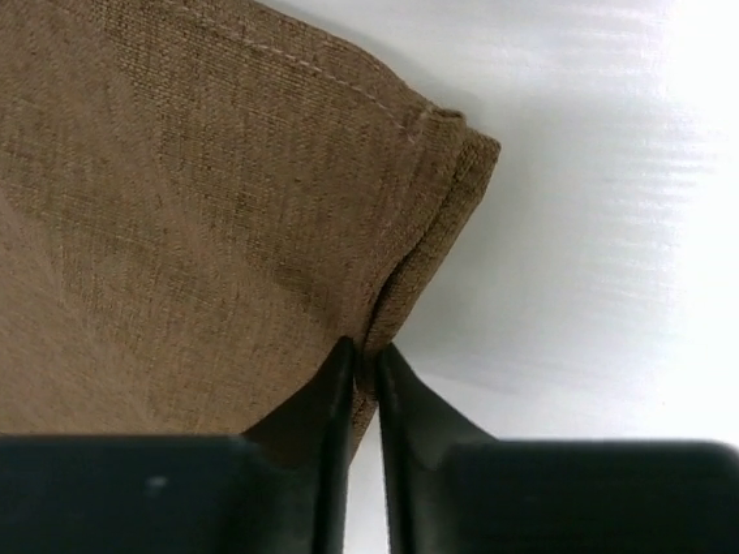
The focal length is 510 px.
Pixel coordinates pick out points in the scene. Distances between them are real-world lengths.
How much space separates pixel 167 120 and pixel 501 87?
0.253 ft

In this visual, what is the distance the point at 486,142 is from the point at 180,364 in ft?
0.385

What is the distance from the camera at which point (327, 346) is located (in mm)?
142

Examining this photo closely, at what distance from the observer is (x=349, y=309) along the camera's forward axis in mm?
132

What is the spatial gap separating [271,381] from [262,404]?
0.039ft

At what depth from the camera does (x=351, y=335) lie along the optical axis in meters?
0.136

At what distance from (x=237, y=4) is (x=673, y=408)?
0.139m

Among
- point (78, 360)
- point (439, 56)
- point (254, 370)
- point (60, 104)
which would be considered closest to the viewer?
point (439, 56)

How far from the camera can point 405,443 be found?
76 mm

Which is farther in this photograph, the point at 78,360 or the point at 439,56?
the point at 78,360

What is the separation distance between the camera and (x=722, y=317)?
0.364 ft

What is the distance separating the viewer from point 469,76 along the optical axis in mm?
106

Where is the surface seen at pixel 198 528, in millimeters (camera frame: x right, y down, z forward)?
(-11, 16, 32)

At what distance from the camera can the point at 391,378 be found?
0.373 ft

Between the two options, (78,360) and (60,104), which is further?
(78,360)

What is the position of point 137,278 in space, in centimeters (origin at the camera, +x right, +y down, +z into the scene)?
(-6.9, 0.1, 15.1)

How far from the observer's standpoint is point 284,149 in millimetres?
117

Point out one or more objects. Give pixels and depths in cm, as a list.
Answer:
- napkin [179, 196]: 13.2 cm
